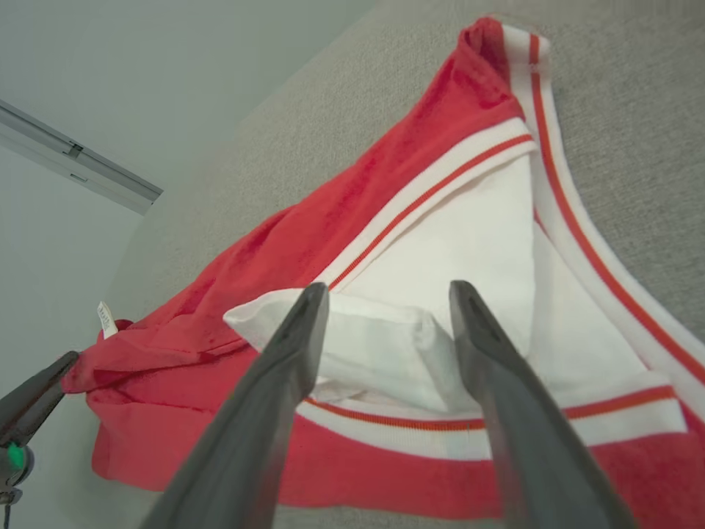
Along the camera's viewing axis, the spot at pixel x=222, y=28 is 739 mm out.
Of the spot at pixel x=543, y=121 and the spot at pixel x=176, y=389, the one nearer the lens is the spot at pixel x=543, y=121.
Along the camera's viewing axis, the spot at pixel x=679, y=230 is 106 mm out.
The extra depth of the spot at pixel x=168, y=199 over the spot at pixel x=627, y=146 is 403 mm.
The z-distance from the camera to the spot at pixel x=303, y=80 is 376 mm.
